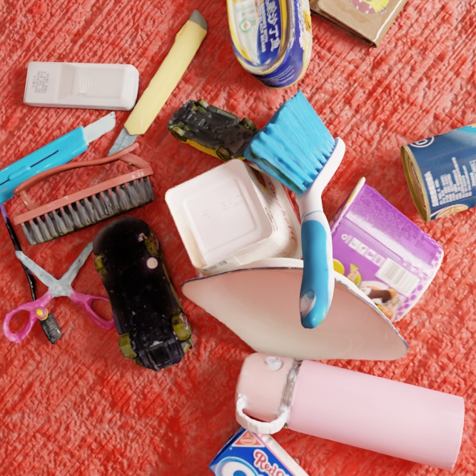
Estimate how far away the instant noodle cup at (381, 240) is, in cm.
59.5
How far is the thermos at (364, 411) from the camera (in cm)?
58.8
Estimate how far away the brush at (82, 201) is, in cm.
67.3
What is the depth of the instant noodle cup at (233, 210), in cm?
60.9
